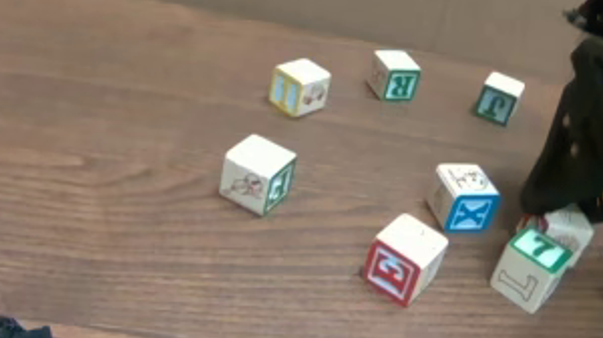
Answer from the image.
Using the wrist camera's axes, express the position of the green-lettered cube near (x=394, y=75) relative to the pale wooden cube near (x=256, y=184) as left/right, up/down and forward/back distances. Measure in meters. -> 0.087 m right; 0.072 m up; 0.151 m forward
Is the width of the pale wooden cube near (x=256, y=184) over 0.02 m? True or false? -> true
